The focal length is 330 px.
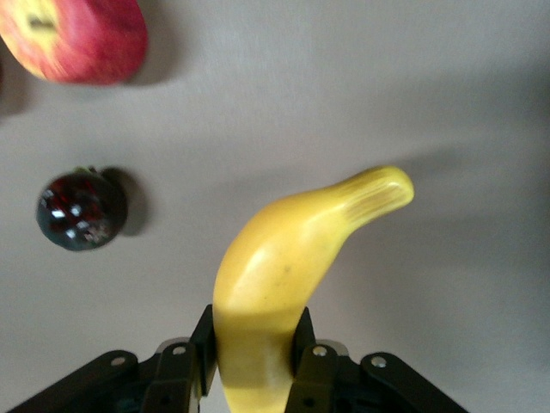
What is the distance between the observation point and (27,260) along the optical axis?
0.33m

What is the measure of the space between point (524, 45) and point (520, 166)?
0.225 ft

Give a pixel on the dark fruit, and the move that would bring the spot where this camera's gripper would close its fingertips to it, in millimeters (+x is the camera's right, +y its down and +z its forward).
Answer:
(82, 212), offset (-127, -61, 69)

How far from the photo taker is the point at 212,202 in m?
0.26

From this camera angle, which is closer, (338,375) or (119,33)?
(338,375)

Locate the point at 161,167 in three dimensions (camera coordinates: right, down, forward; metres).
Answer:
(-0.090, -0.033, 0.258)

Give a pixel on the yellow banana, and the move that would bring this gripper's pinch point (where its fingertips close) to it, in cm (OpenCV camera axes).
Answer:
(288,267), offset (1.4, -4.2, -4.4)

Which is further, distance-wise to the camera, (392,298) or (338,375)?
(392,298)

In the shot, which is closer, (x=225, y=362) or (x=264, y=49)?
(x=225, y=362)

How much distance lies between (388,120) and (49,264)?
33.4 cm

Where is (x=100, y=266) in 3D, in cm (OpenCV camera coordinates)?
(-16.5, 5.2, 31.0)

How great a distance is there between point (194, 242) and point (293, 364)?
0.16 metres

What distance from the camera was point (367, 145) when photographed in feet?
0.72

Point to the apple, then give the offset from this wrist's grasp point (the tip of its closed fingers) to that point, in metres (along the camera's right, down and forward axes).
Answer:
(77,39), offset (-0.093, -0.151, 0.007)

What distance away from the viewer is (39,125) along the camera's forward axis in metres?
0.27

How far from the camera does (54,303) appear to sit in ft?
1.12

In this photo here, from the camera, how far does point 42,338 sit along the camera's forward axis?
367 mm

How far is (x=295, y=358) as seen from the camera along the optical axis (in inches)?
5.20

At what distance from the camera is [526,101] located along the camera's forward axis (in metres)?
0.19

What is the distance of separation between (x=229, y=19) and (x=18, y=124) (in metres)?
0.20
